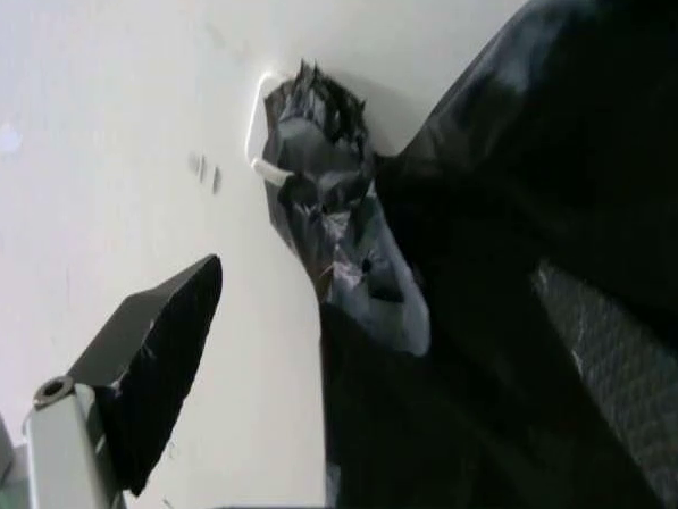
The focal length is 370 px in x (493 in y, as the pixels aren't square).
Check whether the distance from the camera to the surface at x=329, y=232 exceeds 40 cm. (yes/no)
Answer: no
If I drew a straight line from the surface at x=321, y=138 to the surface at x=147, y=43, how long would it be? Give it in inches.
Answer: 6.4 in
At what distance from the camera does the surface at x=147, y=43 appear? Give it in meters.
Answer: 0.259 m
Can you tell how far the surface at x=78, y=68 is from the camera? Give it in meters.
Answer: 0.295 m
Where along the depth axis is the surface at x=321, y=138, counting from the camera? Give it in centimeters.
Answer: 18.4 cm
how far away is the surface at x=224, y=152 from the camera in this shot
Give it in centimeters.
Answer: 26.2 cm
